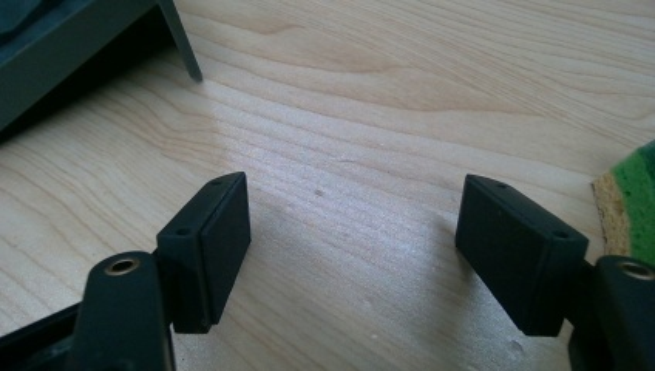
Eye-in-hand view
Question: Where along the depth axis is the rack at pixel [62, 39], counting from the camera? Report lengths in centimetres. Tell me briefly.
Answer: Measured from the camera, the rack at pixel [62, 39] is 10.6 cm away.

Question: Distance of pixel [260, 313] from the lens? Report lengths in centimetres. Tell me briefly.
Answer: The z-distance from the camera to pixel [260, 313] is 9.4 cm.

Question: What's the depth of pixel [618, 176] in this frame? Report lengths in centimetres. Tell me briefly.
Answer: In this image, the depth of pixel [618, 176] is roughly 10.4 cm.

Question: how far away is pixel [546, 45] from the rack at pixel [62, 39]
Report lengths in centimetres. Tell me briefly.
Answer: Straight-line distance, the rack at pixel [62, 39] to pixel [546, 45]: 18.8 cm.

